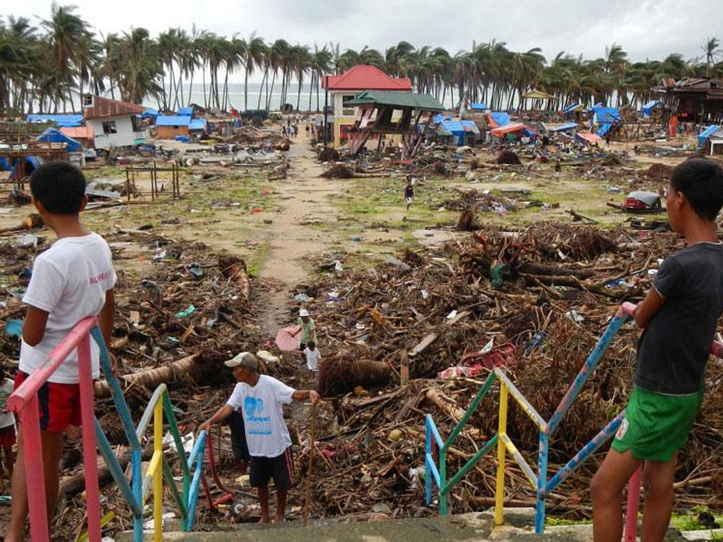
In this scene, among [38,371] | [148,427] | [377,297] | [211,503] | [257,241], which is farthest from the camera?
[257,241]

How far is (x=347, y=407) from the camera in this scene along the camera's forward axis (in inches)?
283

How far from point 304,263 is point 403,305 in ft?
13.7

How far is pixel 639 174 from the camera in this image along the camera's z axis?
27698 millimetres

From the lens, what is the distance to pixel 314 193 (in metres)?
24.8

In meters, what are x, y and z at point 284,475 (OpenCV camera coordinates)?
(-0.54, 1.44, 4.90)

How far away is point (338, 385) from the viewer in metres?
7.72

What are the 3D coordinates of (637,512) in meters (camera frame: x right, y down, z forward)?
(1.12, 0.98, 2.79)

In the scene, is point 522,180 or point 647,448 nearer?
point 647,448

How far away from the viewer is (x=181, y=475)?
5.94 meters

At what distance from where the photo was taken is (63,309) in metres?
2.59

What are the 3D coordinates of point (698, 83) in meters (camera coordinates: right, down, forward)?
(26.49, -14.71, 53.73)

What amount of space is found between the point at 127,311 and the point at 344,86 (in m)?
39.2

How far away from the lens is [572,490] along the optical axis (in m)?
4.53

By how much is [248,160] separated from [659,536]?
3372 centimetres

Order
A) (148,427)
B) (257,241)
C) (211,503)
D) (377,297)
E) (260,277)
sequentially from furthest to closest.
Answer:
(257,241)
(260,277)
(377,297)
(148,427)
(211,503)

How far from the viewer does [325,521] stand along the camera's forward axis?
498 centimetres

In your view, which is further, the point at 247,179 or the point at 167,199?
the point at 247,179

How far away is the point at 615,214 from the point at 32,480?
19110mm

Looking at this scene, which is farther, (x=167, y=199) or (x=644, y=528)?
(x=167, y=199)

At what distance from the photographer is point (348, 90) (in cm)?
4627

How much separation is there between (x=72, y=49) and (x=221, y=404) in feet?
169

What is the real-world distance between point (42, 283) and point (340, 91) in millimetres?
45287
